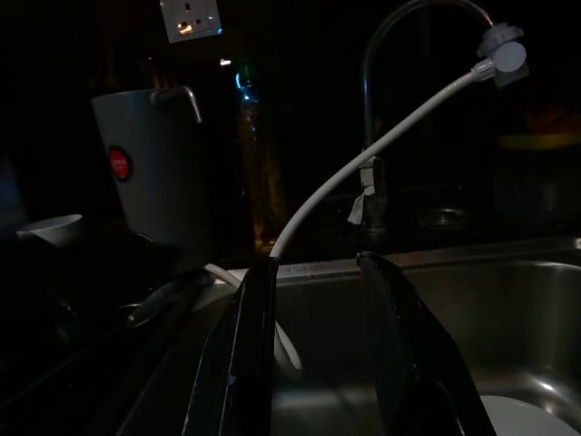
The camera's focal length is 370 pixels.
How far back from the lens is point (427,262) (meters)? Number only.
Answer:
0.489
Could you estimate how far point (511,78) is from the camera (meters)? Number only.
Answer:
0.384
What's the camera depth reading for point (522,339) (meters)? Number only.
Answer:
0.483
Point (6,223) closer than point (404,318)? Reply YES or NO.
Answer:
NO.
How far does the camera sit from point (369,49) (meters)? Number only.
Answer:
0.463
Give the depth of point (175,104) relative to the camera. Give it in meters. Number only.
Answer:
0.450
